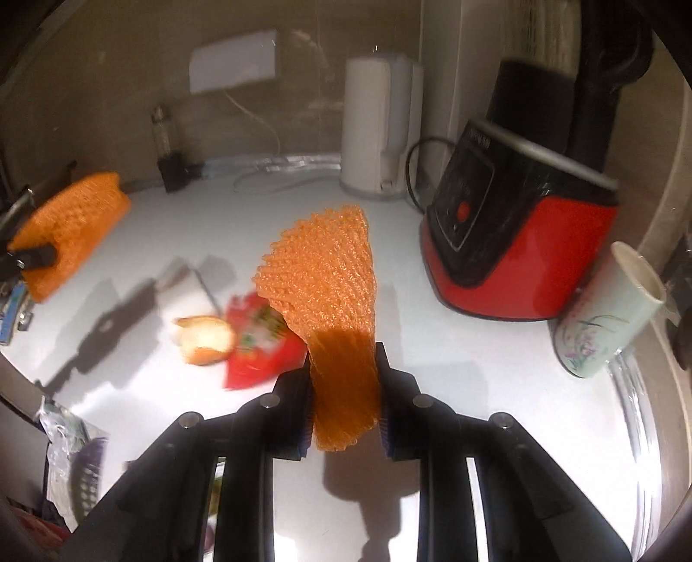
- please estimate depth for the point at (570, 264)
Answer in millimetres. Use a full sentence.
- The camera is separated from the point at (570, 264) by 206 mm.
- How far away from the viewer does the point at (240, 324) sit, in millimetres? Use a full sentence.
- The point at (240, 324) sits 249 mm from the camera.
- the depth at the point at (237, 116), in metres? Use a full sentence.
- The point at (237, 116) has a depth from the camera of 0.463 m.
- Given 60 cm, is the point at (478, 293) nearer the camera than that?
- Yes.
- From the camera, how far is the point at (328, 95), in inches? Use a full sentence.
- The camera is separated from the point at (328, 95) by 17.7 in.
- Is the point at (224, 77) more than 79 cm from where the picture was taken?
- No.
